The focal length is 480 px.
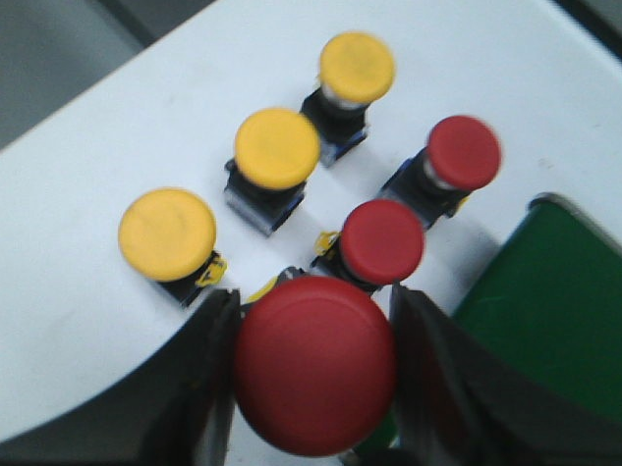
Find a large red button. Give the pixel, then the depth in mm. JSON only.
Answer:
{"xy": [314, 367], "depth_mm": 108}

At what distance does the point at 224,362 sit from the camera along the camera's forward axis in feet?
0.338

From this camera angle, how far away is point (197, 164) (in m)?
0.285

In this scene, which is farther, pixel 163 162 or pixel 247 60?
pixel 247 60

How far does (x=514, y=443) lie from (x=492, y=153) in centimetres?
19.0

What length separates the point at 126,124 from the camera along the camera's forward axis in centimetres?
28.3

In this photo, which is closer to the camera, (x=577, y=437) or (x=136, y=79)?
(x=577, y=437)

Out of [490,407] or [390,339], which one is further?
[390,339]

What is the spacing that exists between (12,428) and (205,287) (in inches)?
4.29

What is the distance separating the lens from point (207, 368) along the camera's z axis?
8.6 centimetres

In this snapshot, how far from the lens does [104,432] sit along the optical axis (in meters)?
0.064

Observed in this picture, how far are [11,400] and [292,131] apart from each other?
0.609 feet

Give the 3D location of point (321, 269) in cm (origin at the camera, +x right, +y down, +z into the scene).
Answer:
(0.6, 1.9, 25.1)

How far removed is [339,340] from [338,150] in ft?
0.610

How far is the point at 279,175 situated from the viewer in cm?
21.0

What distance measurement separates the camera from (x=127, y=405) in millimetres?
71

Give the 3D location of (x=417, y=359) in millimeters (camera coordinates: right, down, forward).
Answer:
(22, 27, 103)

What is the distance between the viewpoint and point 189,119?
29.1 cm
